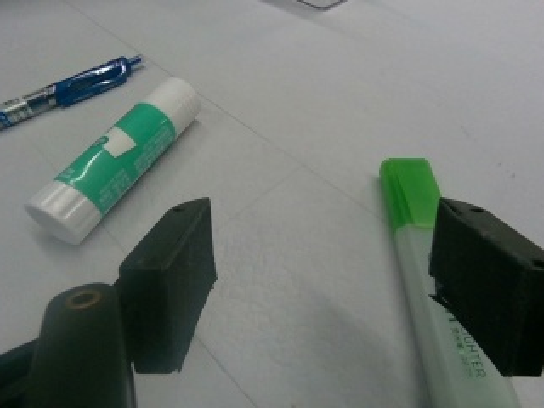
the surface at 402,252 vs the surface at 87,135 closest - The surface at 402,252.
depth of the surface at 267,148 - 20.1 cm.
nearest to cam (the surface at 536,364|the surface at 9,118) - The surface at 536,364.
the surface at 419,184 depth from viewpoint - 16.3 cm.
